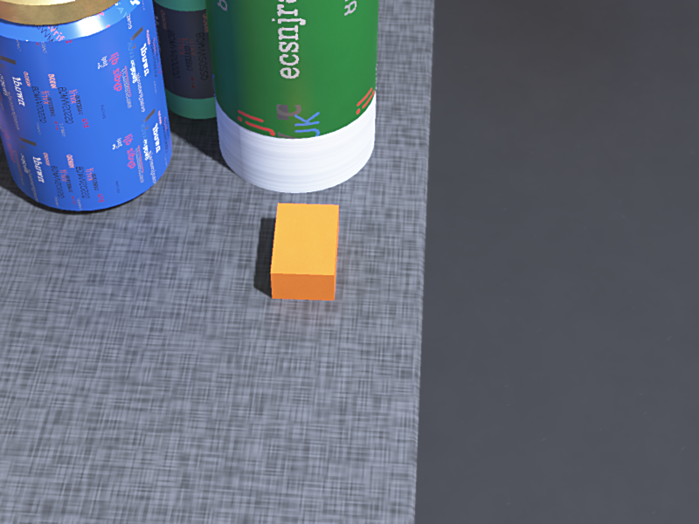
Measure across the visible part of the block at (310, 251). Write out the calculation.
Real size ≈ 3.2 cm
Opposite edges: (273, 250), (336, 253)
Size in the image = sqrt((336 - 273)^2 + (253 - 250)^2) = 63 px
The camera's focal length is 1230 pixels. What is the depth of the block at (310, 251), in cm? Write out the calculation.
Depth = focal length * real size / size in the image = 1230 * 3.2 / 63 = 62.5 cm
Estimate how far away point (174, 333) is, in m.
0.61
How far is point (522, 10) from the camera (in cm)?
187.3
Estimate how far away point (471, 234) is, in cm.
156.6
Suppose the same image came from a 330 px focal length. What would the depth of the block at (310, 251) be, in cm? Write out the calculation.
Depth = focal length * real size / size in the image = 330 * 3.2 / 63 = 16.8 cm
